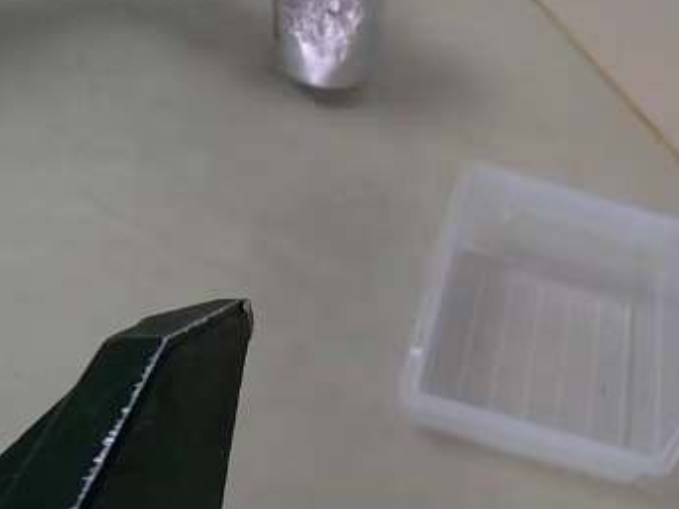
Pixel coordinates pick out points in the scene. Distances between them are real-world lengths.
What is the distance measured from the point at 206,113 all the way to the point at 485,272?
0.488ft

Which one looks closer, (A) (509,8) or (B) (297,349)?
(B) (297,349)

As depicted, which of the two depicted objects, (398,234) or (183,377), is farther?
(398,234)

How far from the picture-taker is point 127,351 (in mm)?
79

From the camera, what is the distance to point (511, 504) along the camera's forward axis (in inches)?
10.30

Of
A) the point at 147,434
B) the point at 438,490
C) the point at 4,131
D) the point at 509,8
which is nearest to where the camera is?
the point at 147,434

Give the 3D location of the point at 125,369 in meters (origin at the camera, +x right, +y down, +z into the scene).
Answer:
(-0.020, 0.011, 0.075)

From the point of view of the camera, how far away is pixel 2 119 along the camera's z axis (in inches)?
13.86

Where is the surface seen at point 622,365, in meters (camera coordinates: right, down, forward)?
(0.114, 0.045, 0.303)

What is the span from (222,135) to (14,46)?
0.109 metres

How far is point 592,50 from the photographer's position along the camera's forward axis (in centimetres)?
43.8

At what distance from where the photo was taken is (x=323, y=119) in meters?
0.376

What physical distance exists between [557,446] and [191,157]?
0.647 feet

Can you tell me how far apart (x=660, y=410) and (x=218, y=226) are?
0.625 ft

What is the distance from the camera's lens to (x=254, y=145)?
360mm

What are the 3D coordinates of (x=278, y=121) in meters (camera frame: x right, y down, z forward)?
(-0.028, -0.062, 0.371)

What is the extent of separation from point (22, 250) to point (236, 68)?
5.53 inches

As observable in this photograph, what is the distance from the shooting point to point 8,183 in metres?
0.330

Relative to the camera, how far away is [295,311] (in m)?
0.305

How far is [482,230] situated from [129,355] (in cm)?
27.6

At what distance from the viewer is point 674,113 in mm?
411

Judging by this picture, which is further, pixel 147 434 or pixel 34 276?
pixel 34 276

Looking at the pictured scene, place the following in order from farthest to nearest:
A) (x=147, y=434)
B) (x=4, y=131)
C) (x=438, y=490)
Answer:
(x=4, y=131), (x=438, y=490), (x=147, y=434)
